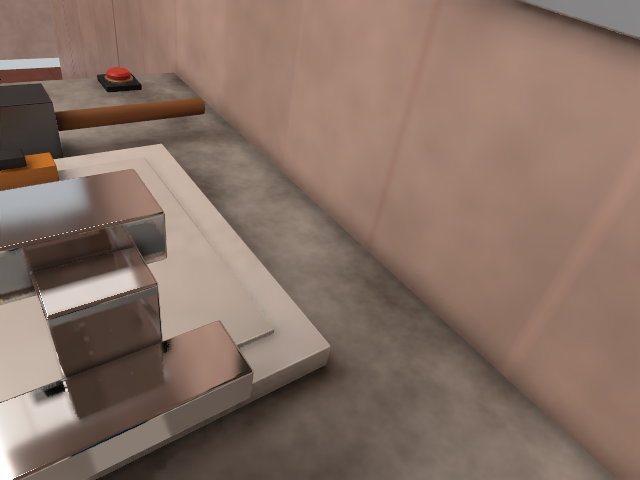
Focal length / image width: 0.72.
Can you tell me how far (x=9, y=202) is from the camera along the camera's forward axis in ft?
0.920

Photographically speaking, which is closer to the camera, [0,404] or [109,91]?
[0,404]

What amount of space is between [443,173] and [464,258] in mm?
93

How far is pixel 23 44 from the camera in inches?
123.79

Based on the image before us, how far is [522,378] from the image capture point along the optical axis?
475mm

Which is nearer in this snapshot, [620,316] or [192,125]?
[620,316]

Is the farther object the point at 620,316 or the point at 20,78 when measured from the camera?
the point at 20,78

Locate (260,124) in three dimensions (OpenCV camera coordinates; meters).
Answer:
(-0.099, -0.192, 0.775)

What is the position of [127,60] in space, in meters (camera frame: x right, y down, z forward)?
(-0.527, -0.492, 1.277)

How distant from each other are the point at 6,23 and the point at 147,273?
11.967ft

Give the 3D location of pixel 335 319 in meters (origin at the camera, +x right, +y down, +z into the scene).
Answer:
(0.017, 0.089, 0.520)

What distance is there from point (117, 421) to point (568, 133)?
38.2 centimetres

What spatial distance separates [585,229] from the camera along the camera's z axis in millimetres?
384

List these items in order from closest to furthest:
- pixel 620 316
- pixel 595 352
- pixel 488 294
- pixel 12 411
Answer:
pixel 12 411, pixel 620 316, pixel 595 352, pixel 488 294

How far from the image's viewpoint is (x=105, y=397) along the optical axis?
10.50 inches

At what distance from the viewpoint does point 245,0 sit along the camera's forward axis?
0.715 m

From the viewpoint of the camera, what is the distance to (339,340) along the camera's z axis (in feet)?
1.629

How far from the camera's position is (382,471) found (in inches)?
15.41

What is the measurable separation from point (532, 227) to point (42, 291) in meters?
0.385

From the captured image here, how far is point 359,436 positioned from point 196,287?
21.4 cm

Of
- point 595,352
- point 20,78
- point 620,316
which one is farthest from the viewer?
point 20,78

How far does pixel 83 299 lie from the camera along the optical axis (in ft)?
0.841

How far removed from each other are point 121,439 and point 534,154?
37.7 cm
